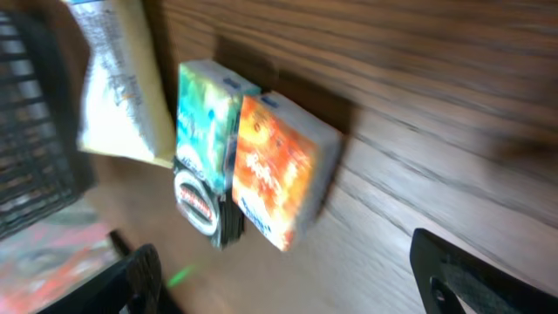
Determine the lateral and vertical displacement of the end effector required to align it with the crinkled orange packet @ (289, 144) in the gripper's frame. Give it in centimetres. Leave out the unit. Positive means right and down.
(0.6, -2.1)
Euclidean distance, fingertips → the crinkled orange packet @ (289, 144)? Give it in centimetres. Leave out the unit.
5.5
